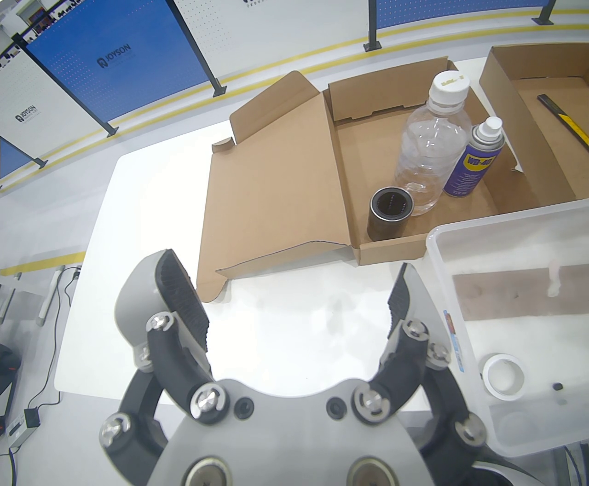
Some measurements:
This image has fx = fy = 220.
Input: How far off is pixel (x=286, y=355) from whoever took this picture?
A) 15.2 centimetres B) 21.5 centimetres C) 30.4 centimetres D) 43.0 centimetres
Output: C
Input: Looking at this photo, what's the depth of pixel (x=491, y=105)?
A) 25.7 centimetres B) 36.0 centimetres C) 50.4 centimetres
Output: B
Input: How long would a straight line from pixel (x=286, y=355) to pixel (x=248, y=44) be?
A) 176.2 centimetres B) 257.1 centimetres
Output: B
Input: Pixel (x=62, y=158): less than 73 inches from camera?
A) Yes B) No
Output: B
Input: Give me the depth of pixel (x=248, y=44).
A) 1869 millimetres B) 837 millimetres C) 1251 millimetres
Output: A
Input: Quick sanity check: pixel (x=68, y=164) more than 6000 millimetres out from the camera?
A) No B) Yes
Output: A
